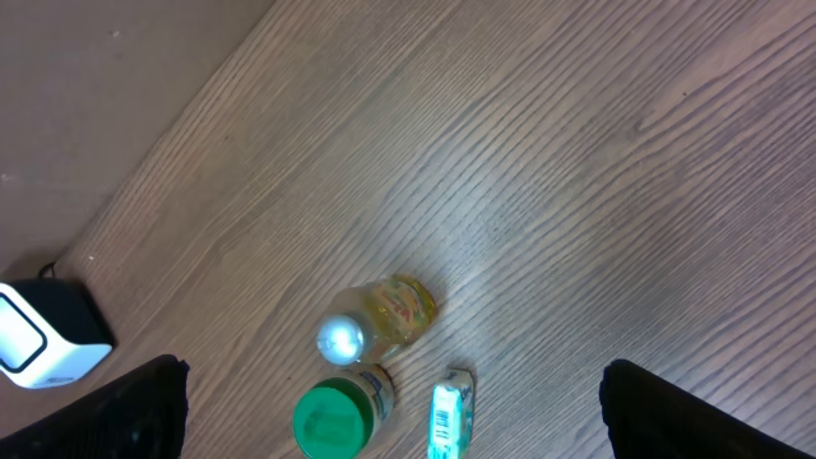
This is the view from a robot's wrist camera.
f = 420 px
From the current fingertip position, the green packet is reached by moving 39 mm to the right, 204 mm down and 181 mm forward.
